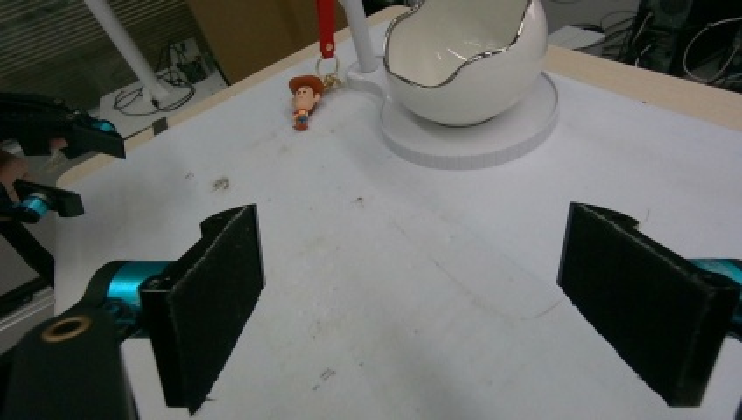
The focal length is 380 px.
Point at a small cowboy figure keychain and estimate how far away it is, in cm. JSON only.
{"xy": [307, 86], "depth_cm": 43.4}
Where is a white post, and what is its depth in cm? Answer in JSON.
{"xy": [126, 42], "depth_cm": 180.9}
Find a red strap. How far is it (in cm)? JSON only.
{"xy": [328, 27], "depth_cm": 40.1}
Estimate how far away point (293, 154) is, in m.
0.389
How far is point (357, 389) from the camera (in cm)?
21.5
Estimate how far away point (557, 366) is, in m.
0.203
